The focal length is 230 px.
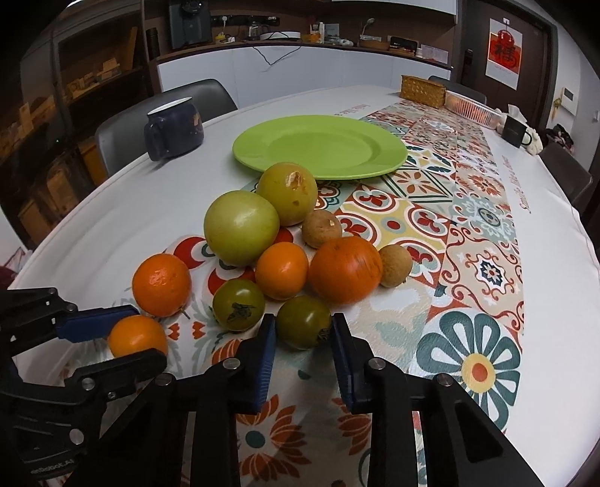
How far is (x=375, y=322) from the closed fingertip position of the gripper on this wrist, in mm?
43

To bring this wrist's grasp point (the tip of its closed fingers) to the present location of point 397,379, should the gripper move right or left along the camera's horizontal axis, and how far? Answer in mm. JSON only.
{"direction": "right", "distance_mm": 32}

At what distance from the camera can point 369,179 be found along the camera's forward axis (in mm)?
235

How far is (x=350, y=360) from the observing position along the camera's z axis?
8.3cm

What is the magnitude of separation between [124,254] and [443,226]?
0.993ft

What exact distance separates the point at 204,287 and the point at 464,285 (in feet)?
0.631

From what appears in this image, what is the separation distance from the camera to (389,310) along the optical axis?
0.446 feet

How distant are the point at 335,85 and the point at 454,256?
1962 millimetres

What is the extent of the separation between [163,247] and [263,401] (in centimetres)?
16.2

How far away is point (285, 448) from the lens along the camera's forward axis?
8.6 centimetres

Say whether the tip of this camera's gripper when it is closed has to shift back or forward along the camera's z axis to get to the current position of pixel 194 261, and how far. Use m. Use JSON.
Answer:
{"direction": "forward", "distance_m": 0.036}

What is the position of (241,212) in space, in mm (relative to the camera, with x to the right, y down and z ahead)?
(-37, -27, 133)

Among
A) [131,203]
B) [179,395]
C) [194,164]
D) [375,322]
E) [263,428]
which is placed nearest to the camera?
[179,395]

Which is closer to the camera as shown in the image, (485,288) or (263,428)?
(263,428)

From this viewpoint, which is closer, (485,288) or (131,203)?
(485,288)

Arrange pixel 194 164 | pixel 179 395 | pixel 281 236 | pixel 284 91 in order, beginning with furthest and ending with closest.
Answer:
pixel 284 91 → pixel 194 164 → pixel 281 236 → pixel 179 395

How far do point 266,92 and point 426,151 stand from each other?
1147 mm

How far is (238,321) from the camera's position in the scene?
0.116 metres

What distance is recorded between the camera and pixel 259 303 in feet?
0.400

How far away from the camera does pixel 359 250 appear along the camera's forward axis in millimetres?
116

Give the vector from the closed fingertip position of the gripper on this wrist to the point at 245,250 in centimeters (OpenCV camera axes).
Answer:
(-3.6, -4.1, 0.6)

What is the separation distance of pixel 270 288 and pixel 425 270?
0.369 ft

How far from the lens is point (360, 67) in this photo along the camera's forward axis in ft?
4.602

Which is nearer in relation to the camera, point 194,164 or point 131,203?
point 131,203

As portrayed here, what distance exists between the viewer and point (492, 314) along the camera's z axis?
0.126m

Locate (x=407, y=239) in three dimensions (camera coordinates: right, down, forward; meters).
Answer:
(0.085, -0.015, 0.176)

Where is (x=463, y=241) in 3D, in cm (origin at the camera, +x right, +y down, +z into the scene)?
(14.5, -1.5, 17.3)
